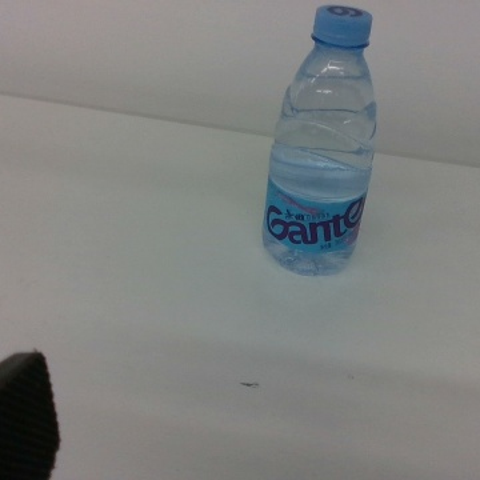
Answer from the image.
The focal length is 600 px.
Give the fingertip-relative position of the bottle, gripper frame. Answer in m.
Right 0.025 meters, up 0.000 meters, forward 0.240 meters

How far off is the blue cap from the fingertips in each gripper direction? Answer in m.
Right 0.031 meters, up 0.071 meters, forward 0.223 meters

